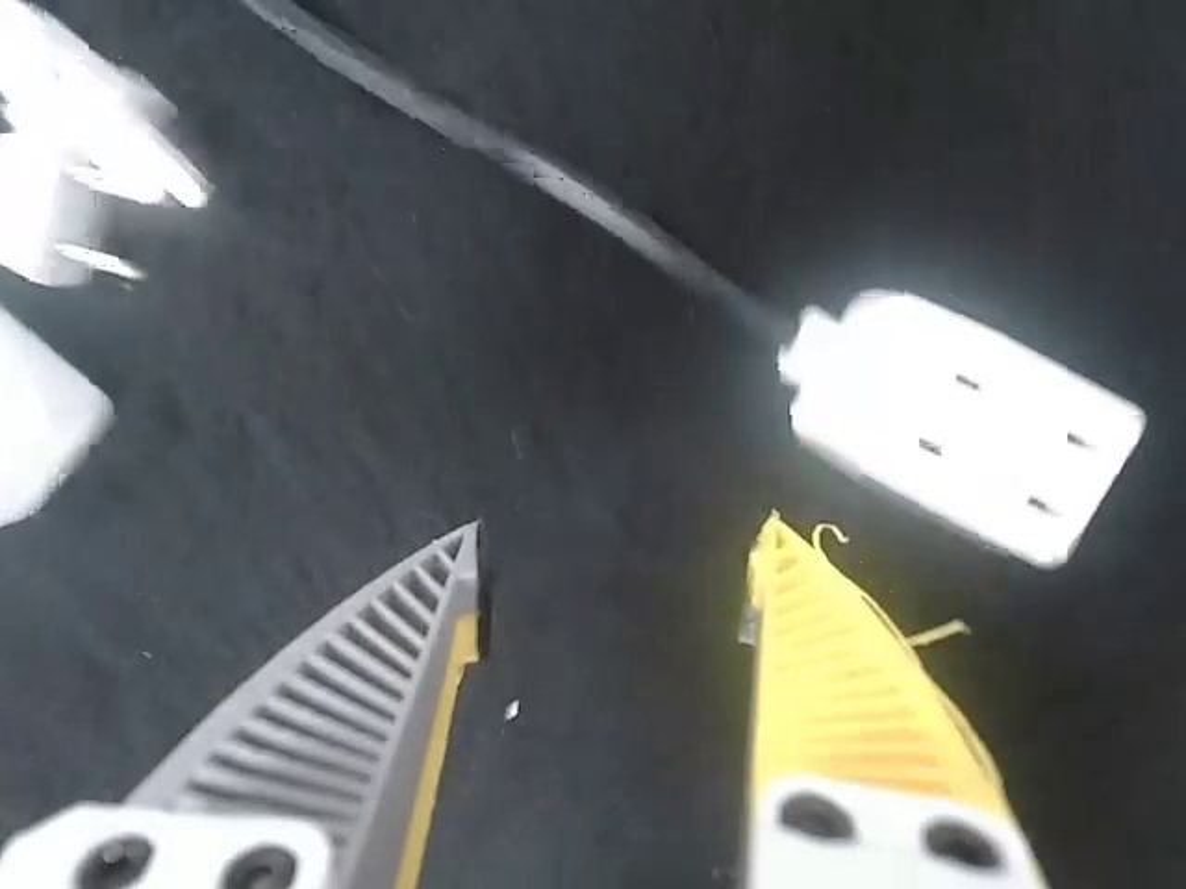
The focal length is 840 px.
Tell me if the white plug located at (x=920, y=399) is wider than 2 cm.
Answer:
Yes.
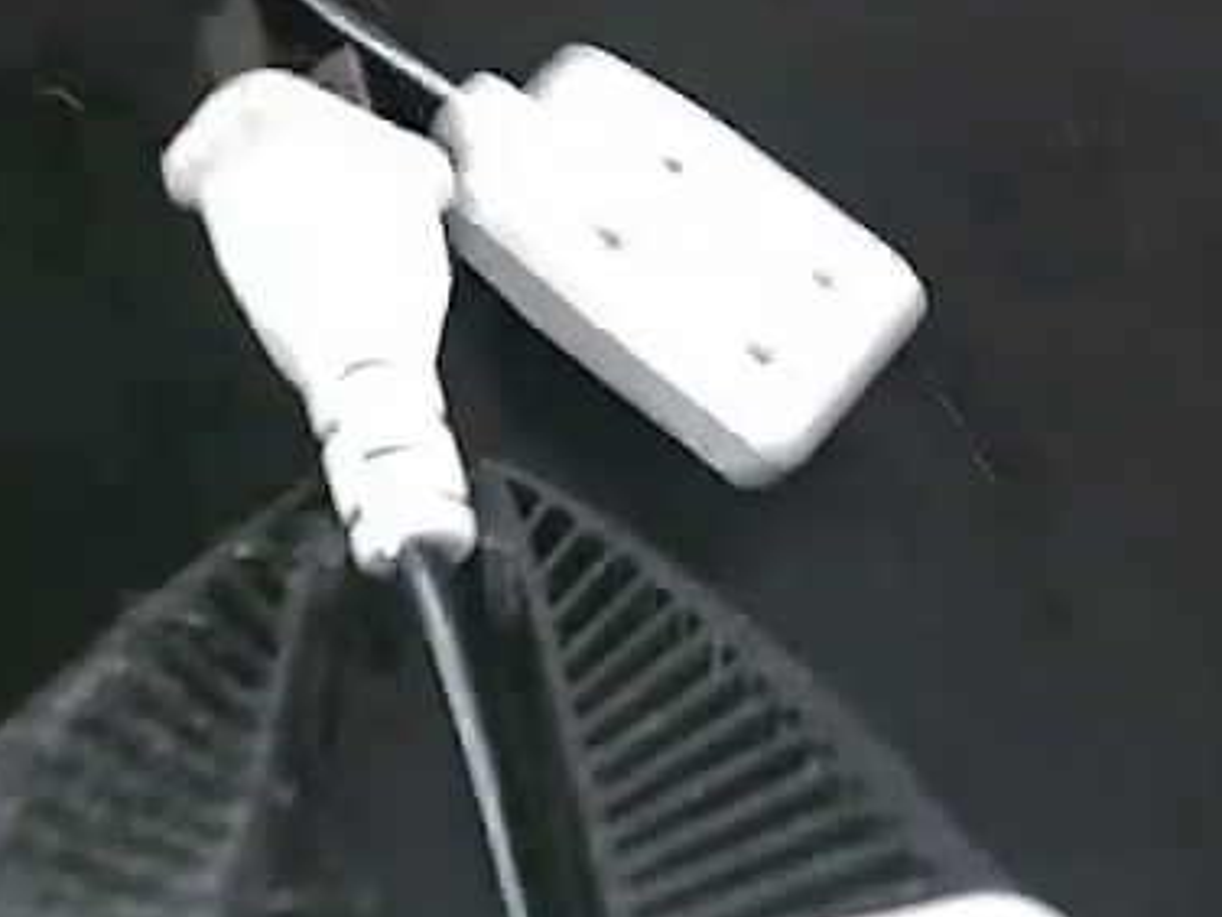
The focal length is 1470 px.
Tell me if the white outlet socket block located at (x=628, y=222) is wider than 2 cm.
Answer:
Yes.
